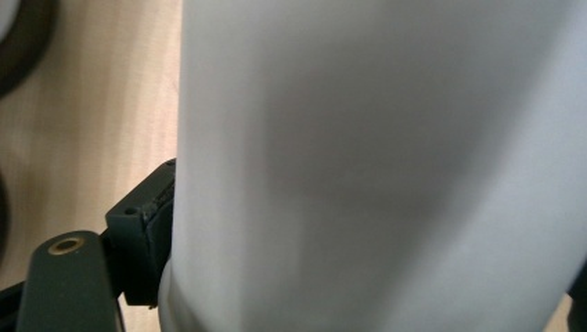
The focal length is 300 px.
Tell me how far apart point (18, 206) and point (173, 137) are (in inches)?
2.90

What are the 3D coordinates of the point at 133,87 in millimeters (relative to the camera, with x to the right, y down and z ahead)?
(-73, -36, 138)

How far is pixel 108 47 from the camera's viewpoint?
138 mm

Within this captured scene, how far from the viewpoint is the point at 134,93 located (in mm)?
138

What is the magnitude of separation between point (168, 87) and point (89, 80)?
3.6 centimetres

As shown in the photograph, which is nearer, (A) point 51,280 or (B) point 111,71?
(A) point 51,280

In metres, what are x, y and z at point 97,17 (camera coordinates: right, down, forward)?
(-0.091, -0.069, 0.139)

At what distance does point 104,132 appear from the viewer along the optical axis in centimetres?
13.6

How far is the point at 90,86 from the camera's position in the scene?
137 millimetres

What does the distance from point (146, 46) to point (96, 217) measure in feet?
0.269

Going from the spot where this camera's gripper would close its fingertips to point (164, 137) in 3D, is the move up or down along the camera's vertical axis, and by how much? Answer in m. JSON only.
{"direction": "up", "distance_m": 0.019}

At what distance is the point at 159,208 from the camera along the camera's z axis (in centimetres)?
6.1

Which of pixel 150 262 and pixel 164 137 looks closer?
pixel 150 262

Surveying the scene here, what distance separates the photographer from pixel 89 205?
133mm

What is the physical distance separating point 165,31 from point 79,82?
46mm

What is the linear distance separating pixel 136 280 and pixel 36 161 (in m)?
0.116

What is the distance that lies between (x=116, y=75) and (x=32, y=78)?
37 mm

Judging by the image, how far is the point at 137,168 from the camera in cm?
13.6

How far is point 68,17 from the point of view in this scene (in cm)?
13.8

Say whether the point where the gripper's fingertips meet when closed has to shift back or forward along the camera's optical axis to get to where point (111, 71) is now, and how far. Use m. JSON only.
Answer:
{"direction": "forward", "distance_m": 0.025}

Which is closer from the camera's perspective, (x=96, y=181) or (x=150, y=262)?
(x=150, y=262)

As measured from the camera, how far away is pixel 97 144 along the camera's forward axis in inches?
5.32

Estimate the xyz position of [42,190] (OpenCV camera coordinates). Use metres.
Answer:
(-0.111, 0.011, 0.132)

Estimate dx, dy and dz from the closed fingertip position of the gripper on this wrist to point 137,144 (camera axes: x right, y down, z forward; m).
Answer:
(-0.081, -0.016, 0.024)

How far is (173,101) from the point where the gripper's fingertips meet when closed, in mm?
79
